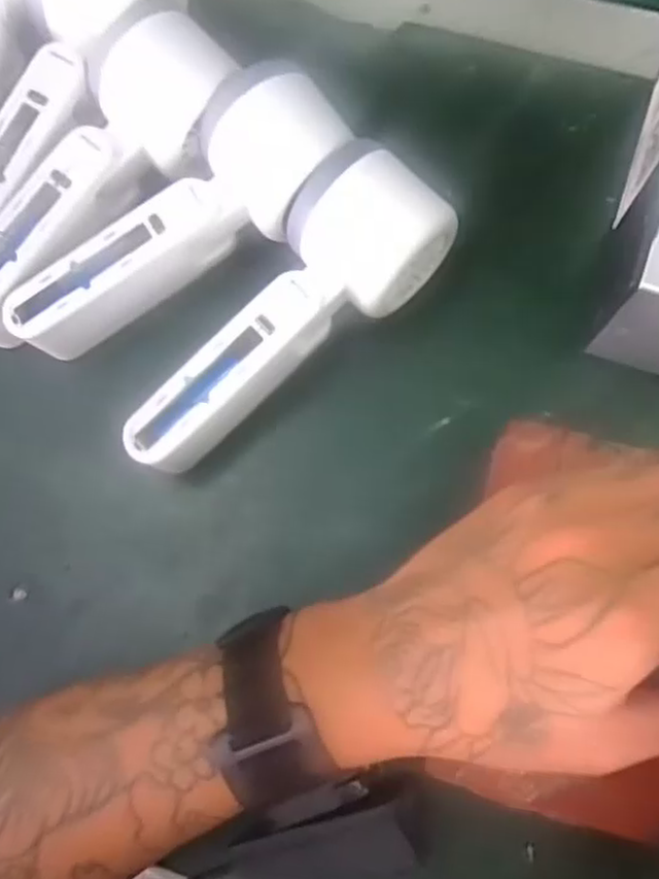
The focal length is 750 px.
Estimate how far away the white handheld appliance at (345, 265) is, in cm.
32.4
